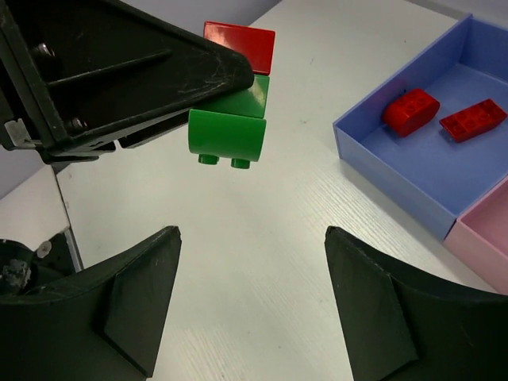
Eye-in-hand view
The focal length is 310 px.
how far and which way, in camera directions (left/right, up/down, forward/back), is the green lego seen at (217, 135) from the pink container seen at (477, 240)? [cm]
21.4 left, 6.8 up, 13.8 back
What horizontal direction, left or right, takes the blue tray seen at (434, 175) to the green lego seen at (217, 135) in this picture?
left
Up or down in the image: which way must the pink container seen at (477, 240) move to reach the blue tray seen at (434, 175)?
up
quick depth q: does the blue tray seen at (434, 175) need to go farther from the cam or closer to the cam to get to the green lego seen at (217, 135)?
closer
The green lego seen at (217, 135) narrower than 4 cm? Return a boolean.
True
